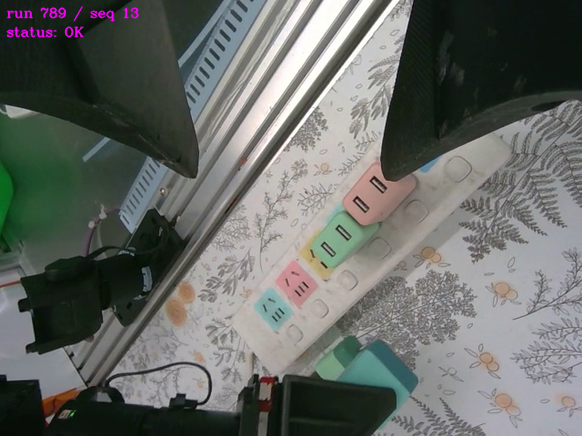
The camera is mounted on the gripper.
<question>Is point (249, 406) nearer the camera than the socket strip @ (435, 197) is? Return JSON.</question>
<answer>{"value": true}</answer>
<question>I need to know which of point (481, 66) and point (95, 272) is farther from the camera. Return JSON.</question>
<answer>{"value": "point (95, 272)"}</answer>
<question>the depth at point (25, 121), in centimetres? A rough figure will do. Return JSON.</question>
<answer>{"value_cm": 58}</answer>
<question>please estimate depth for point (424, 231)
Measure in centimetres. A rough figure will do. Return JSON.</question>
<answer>{"value_cm": 27}</answer>
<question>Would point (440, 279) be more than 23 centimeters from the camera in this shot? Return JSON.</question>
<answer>{"value": true}</answer>
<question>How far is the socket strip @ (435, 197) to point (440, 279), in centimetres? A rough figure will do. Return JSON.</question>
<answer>{"value_cm": 8}</answer>
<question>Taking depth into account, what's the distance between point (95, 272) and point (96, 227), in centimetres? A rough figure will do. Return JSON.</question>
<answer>{"value_cm": 15}</answer>
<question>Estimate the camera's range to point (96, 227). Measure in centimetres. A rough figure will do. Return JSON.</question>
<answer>{"value_cm": 53}</answer>
